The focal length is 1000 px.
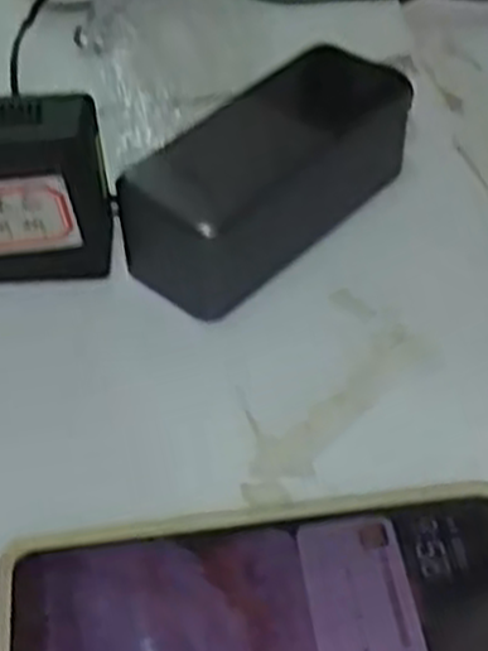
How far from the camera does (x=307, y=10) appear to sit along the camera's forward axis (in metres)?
0.54

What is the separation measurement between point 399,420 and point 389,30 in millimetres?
267

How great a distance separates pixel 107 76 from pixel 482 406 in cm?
23.9

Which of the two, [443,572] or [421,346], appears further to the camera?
[421,346]

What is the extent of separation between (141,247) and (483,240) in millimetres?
147

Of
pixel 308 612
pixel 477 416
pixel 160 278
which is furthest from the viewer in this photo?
pixel 160 278

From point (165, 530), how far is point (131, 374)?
0.11m

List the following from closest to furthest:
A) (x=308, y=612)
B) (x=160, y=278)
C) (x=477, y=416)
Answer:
(x=308, y=612) → (x=477, y=416) → (x=160, y=278)

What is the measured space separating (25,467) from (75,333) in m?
0.06

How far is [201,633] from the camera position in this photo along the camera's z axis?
29.8 cm

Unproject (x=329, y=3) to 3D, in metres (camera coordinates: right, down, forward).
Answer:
(0.046, -0.172, 0.537)

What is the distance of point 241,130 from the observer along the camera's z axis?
1.319 feet

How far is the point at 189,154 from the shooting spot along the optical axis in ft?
1.30

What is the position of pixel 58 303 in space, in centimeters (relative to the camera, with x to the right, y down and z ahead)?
(-7.8, -0.9, 41.8)

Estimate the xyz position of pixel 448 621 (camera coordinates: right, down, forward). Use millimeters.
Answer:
(62, 89, 303)

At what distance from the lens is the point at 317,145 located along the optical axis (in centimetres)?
38.4

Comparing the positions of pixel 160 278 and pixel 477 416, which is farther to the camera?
pixel 160 278

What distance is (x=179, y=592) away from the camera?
30.8cm

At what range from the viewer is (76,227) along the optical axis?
0.40 metres

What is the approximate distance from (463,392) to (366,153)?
11.1 centimetres

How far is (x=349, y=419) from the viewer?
366 mm

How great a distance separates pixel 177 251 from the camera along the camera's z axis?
383mm
